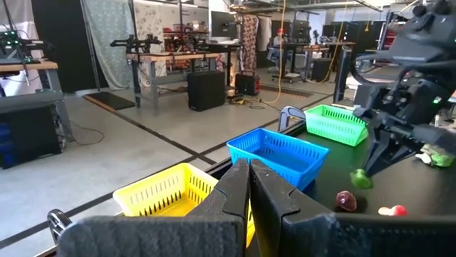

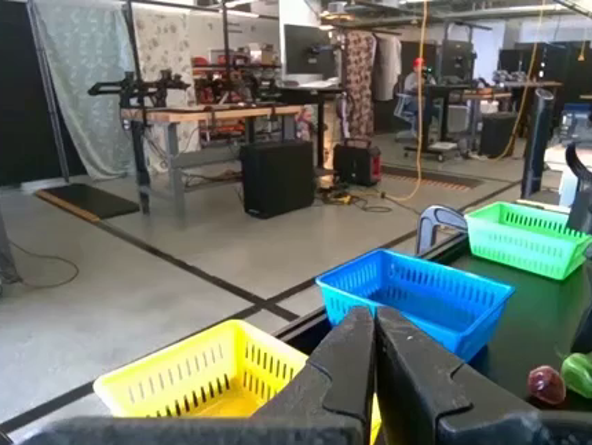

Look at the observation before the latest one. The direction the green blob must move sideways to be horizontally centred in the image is left.
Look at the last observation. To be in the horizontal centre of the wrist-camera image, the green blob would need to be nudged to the left.
